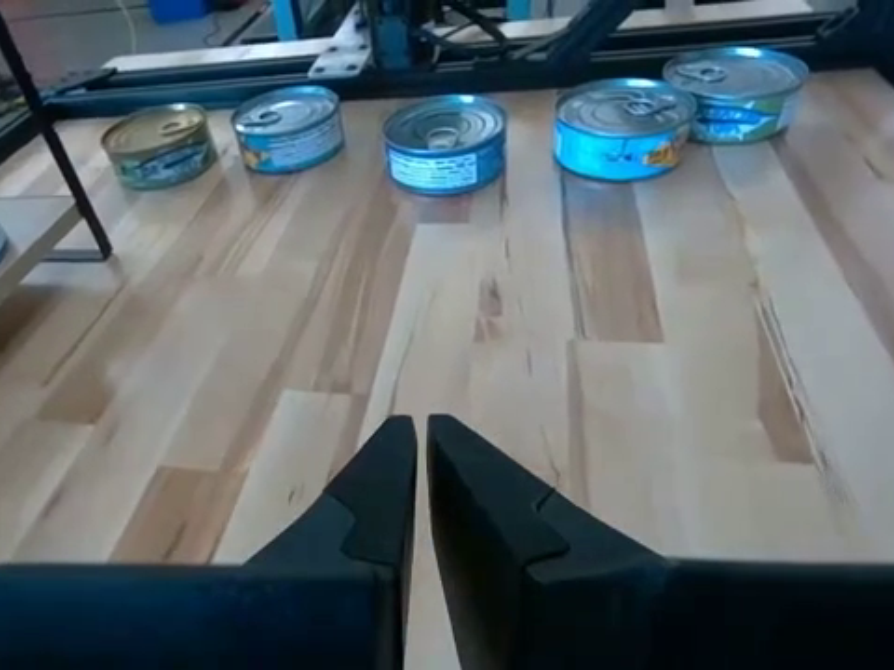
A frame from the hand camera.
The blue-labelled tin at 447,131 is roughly 7.8 centimeters across.
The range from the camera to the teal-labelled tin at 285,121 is 45.8 centimeters.
